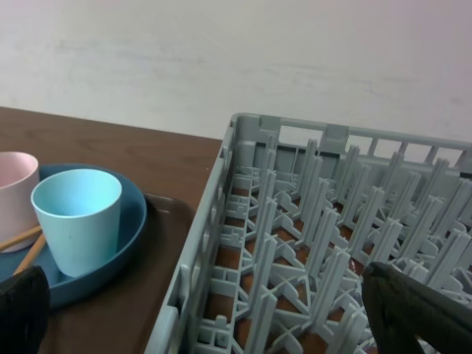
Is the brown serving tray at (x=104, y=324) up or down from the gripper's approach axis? In the end effector's frame, the vertical direction toward the brown serving tray at (x=104, y=324) is down.
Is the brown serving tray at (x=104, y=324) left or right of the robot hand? Relative to the end effector, the brown serving tray at (x=104, y=324) falls on the left.
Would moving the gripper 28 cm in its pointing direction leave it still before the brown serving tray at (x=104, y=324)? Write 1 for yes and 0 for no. 0
